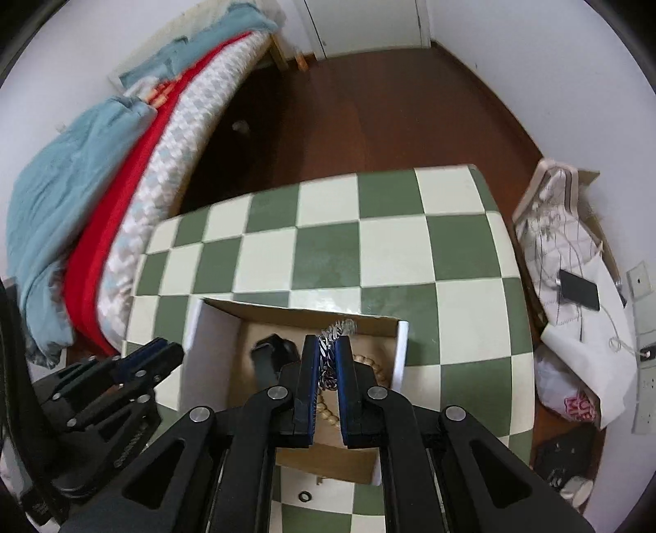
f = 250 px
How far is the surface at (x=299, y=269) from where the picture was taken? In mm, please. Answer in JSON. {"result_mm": 277}
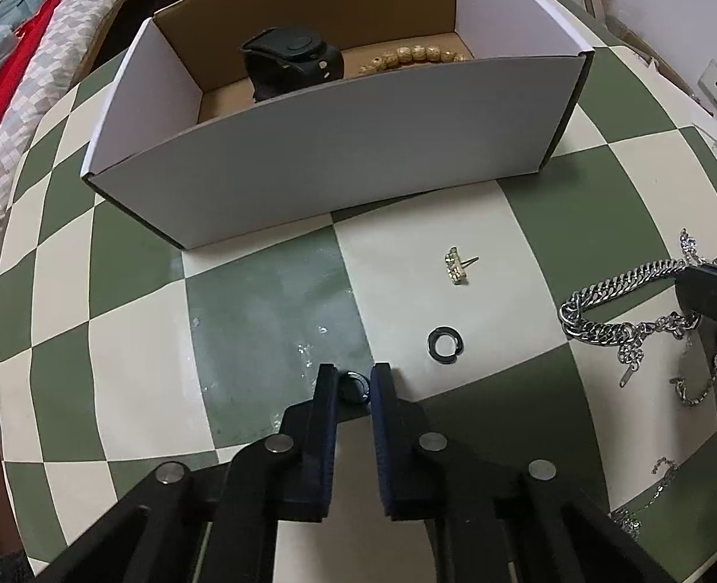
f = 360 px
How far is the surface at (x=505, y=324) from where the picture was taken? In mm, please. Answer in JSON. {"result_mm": 128}
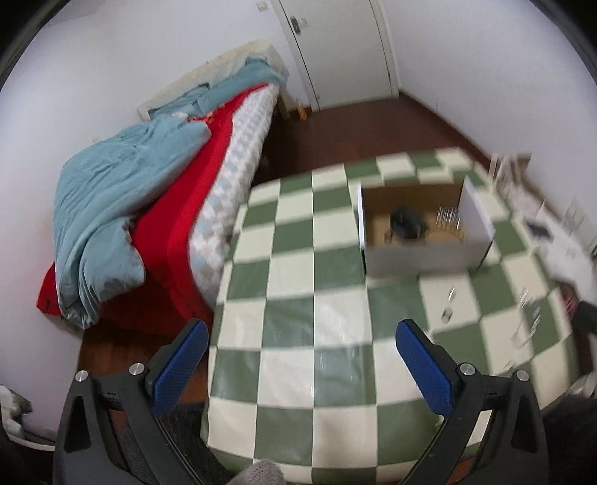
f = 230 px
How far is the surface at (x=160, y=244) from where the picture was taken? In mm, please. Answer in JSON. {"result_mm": 442}
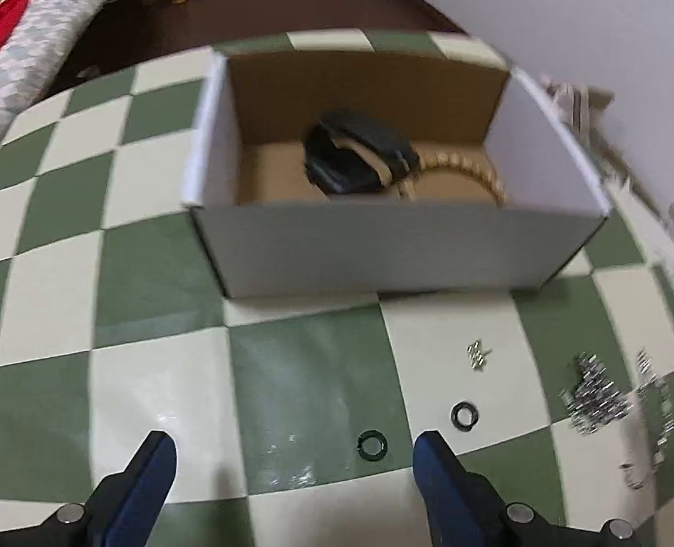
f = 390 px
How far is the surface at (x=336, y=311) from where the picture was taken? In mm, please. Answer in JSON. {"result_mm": 185}
